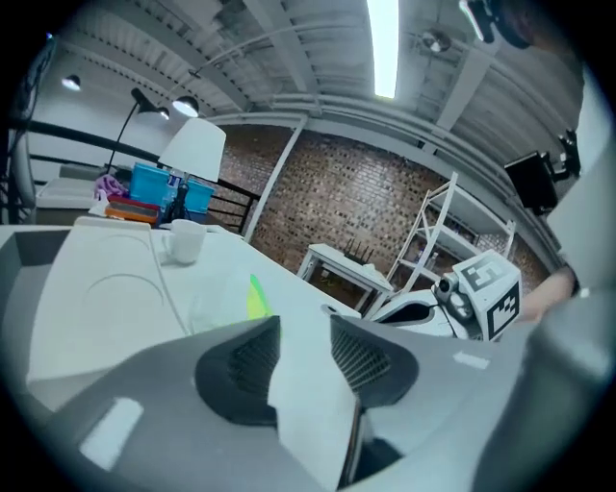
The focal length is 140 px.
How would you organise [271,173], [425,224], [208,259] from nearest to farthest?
[208,259]
[425,224]
[271,173]

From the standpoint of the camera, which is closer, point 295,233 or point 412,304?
point 412,304

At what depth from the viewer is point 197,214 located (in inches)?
25.43

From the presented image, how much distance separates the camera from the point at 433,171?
1.56 m

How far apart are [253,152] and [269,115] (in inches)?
32.77

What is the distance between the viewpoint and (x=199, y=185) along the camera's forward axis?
618 mm

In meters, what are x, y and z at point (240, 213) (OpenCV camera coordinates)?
(-1.198, -0.566, 2.398)

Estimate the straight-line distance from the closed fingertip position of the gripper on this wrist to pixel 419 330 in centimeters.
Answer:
12.8

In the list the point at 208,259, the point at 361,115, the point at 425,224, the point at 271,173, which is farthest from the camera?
the point at 271,173

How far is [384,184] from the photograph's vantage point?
5.895 ft

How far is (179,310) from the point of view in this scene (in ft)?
0.56

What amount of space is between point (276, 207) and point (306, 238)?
73.6 cm

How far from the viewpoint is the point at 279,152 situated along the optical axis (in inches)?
91.09

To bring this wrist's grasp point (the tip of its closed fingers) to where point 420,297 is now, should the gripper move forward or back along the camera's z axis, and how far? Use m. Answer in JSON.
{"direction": "forward", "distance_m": 0.059}

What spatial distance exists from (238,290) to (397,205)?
209.4 cm

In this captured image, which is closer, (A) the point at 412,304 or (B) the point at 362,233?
(A) the point at 412,304

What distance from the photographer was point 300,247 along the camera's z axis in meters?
2.17

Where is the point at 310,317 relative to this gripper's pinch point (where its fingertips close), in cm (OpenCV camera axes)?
(-0.3, 11.7, 21.4)

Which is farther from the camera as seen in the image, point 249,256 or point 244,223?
point 244,223

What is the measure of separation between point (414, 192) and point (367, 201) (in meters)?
0.68

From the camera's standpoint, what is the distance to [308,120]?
2116 mm

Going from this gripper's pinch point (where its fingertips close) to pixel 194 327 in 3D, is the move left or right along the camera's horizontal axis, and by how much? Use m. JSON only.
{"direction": "left", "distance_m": 0.172}

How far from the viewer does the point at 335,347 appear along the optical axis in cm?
10.0

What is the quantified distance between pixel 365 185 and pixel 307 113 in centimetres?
167.6

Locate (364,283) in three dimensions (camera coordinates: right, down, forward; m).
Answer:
(0.503, 0.344, 1.239)

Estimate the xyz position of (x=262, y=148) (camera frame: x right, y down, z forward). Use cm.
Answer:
(-88.3, -187.9, 242.9)

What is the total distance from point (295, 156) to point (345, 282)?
2.15 meters
